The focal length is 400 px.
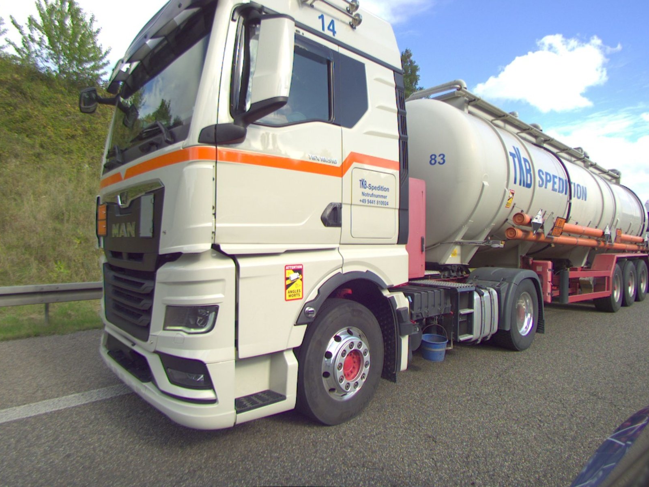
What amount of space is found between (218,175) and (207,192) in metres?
0.13

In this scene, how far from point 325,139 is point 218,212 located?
107 cm

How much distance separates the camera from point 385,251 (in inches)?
143

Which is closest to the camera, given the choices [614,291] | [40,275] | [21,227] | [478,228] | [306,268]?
[306,268]

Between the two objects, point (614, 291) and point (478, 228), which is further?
point (614, 291)

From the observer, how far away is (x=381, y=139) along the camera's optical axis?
11.8 feet

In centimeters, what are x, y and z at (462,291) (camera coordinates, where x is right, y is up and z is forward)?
(154, -53, 466)

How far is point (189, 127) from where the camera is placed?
2.52 meters

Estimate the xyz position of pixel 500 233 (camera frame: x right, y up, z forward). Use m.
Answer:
(2.72, 0.15, 6.45)

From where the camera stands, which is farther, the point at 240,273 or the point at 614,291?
the point at 614,291

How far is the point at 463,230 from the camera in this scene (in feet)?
18.3

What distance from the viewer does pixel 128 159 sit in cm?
327

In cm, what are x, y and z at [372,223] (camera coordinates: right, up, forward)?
(42, 16, 353)

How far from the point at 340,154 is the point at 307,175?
0.42m

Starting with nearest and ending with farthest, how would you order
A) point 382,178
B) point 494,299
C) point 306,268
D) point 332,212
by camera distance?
1. point 306,268
2. point 332,212
3. point 382,178
4. point 494,299

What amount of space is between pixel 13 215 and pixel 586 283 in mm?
14155

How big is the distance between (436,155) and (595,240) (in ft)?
16.2

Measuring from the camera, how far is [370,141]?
11.5 ft

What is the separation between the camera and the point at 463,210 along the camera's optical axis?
5.35m

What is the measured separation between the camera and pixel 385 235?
3.65 metres

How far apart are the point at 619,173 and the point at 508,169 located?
26.4 ft

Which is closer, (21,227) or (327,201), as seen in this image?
(327,201)

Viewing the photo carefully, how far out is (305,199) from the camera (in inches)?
117
